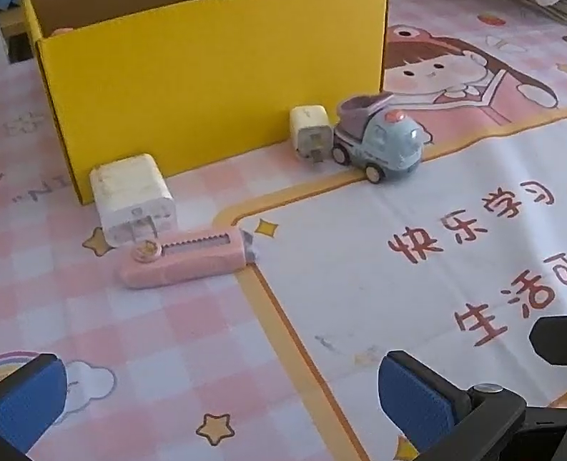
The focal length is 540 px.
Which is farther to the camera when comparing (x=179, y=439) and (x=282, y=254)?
(x=282, y=254)

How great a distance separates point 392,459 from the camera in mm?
208

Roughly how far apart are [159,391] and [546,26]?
0.626 m

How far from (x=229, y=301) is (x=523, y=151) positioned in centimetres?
25.4

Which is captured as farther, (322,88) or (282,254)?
(322,88)

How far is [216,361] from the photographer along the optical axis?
9.70 inches

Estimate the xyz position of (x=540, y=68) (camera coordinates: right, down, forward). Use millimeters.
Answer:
(270, -165, 491)

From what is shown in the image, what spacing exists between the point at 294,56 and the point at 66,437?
0.267 metres

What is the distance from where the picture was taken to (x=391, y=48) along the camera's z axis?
0.514 metres

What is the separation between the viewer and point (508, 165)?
0.361m

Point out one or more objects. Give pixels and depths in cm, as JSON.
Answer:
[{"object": "blue toy truck", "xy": [380, 146], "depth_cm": 33.2}, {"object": "large white charger", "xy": [131, 196], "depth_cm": 29.5}, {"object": "pink utility knife", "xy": [184, 257], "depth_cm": 27.8}, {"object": "small white plug", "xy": [309, 132], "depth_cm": 35.2}, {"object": "open yellow cardboard box", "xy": [216, 73], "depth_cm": 32.1}]

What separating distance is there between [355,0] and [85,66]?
0.183m

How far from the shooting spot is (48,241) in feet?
1.006

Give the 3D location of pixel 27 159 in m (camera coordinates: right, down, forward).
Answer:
(-0.197, -0.056, 0.377)

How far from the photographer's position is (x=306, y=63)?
0.349m

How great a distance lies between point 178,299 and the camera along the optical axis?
0.901 ft

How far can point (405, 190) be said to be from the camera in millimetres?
341

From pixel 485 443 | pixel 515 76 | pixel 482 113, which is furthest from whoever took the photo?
pixel 515 76
